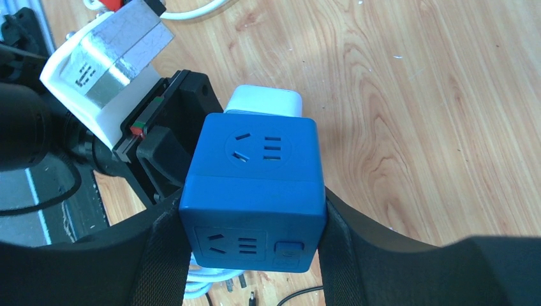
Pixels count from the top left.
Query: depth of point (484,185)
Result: 0.238 m
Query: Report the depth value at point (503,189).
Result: 0.234 m
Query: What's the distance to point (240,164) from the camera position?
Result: 0.116 m
